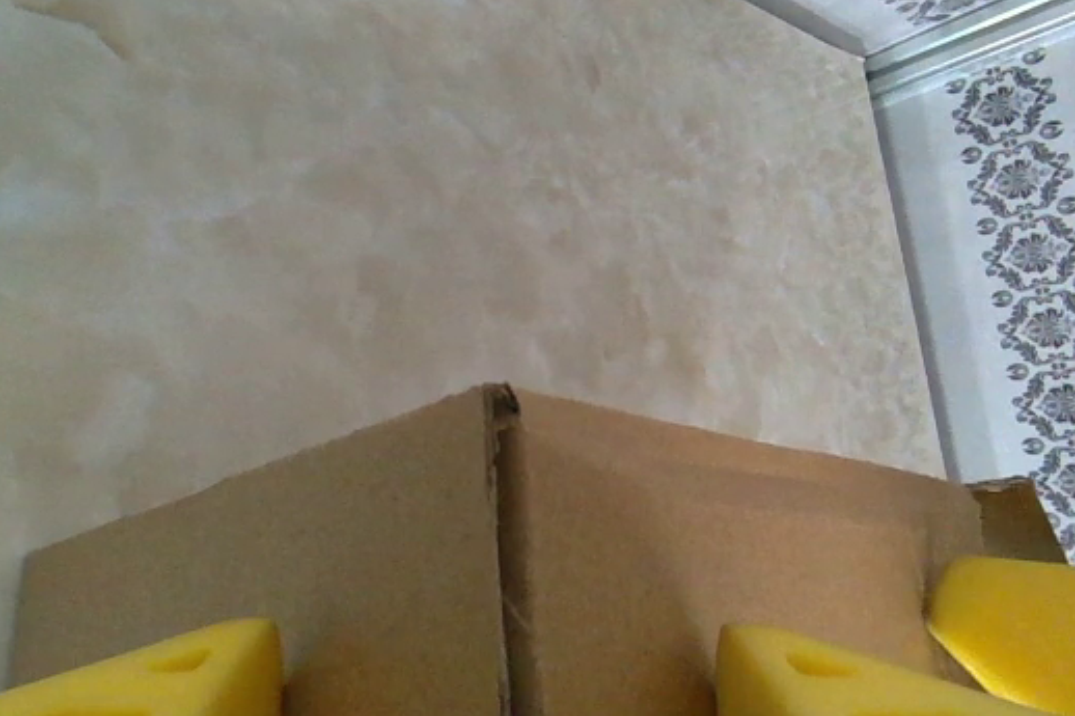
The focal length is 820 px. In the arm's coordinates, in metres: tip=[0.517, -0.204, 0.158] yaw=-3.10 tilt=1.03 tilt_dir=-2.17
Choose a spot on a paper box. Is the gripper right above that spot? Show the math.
Paper box: at (629, 569)
Going straight down, the gripper lands at: (497, 663)
Gap right in the image ≈ 0.002 m
Gap up in the image ≈ 0.010 m
Image right, in the arm's axes = (cos(yaw), sin(yaw)) = (cos(-3.10), sin(-3.10)) = (-0.999, -0.042)
Image up, in the arm's axes = (-sin(yaw), cos(yaw)) = (0.042, -0.999)
Move = gap right × image right + gap up × image up = 0.002 × (-0.999, -0.042) + 0.010 × (0.042, -0.999) = (-0.002, -0.010) m
New position = tip + move = (0.517, -0.204) + (-0.002, -0.010) = (0.515, -0.214) m
Distance to move = √((-0.002)² + (-0.010)²) = 0.010 m
Lined up (within 0.02 m)? 0.010 < 0.02, so yes
